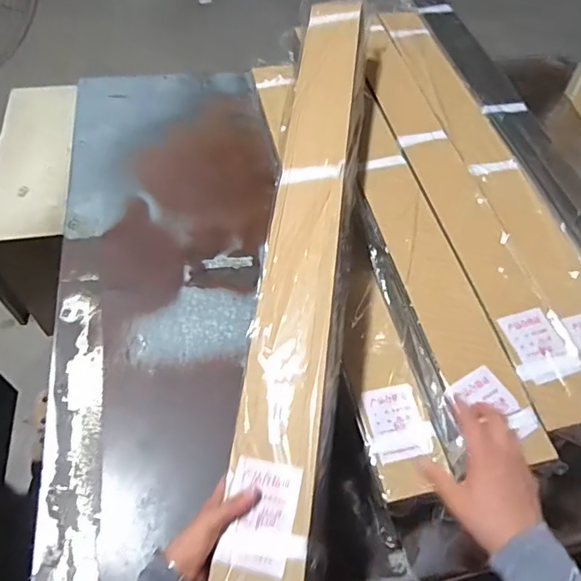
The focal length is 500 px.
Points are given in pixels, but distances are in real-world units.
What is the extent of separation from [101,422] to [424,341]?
527 millimetres

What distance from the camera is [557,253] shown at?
0.783 m

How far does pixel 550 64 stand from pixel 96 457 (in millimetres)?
1568

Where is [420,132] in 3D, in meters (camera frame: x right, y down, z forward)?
(0.254, -0.308, 0.953)

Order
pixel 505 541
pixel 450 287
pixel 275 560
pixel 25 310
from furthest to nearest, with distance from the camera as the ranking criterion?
pixel 25 310
pixel 450 287
pixel 275 560
pixel 505 541

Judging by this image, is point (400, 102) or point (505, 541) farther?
point (400, 102)

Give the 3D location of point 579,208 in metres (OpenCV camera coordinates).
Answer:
(0.506, -0.144, 0.853)

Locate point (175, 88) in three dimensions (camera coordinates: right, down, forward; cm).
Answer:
(-29.9, -52.6, 128.8)

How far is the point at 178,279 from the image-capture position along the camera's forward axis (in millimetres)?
975

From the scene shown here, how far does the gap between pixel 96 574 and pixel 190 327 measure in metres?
0.393

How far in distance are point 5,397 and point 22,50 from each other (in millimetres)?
991

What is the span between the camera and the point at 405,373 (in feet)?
2.538

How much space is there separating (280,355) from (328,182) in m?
0.283

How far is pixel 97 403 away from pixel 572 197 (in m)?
0.899

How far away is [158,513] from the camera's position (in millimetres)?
750

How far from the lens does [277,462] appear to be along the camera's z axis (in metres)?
0.570

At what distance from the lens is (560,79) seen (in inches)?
56.31

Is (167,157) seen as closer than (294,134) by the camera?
No

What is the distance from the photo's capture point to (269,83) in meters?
1.179

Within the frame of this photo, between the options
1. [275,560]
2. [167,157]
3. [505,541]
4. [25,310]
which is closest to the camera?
[505,541]

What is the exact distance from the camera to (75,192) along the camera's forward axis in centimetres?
109.4

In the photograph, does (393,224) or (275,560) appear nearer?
(275,560)

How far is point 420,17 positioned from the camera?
1.174m
